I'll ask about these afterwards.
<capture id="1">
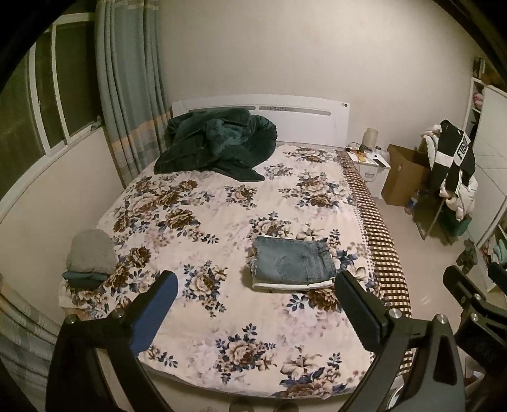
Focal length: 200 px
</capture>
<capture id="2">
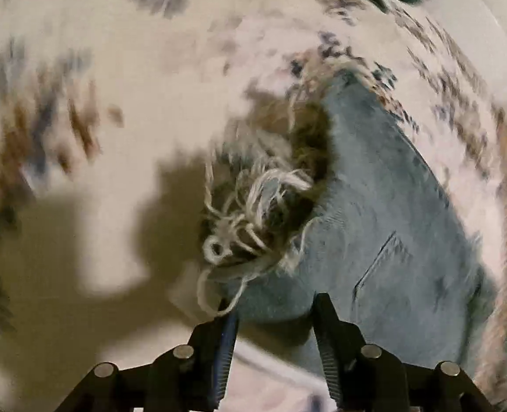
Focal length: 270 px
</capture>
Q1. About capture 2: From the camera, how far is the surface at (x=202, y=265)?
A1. 0.6 ft

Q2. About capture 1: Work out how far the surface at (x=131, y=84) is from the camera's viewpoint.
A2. 3.7 ft

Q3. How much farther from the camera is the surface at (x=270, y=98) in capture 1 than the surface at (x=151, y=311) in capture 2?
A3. 4.7 ft

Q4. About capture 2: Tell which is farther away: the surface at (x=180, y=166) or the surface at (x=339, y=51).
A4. The surface at (x=339, y=51)

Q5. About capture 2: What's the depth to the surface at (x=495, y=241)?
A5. 1.4 ft

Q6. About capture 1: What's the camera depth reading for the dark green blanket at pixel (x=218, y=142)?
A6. 4.1 ft

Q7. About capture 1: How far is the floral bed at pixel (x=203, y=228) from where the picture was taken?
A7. 3.1 ft

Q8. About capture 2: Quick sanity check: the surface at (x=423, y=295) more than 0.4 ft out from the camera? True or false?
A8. True

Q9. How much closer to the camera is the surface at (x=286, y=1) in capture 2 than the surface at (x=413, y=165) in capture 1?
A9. 3.6 ft

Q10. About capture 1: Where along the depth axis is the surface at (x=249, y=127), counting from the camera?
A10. 4.9 ft

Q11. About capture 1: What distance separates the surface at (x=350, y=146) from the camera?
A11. 5.9 ft

